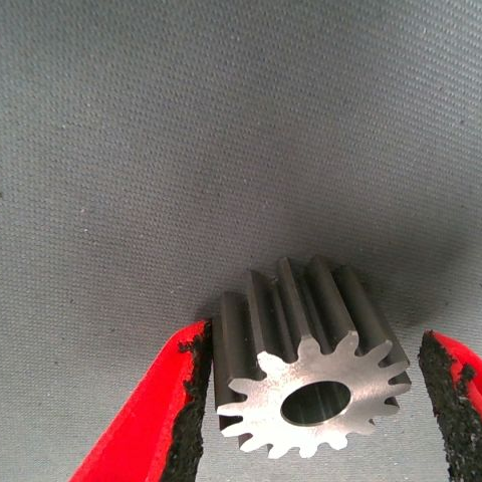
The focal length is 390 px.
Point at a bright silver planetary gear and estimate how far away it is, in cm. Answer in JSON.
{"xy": [309, 360], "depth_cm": 7.5}
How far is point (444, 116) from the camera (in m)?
0.076
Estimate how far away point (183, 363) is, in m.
0.079
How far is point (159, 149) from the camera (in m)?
0.070
